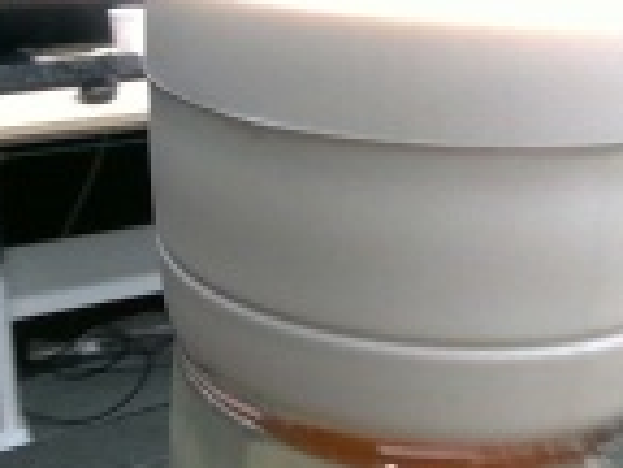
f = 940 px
Operator: Tell me the distance between the camera and point 97,32. I need it in feet.
Robot: Maybe 6.0ft.
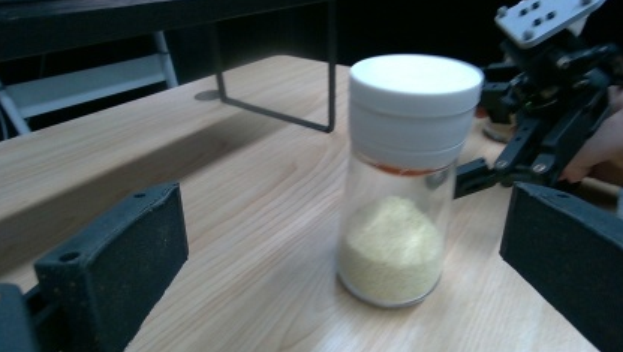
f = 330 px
Operator: Tell me the distance between the camera and point 499,297. I need it in feet.
Robot: Maybe 0.7ft.
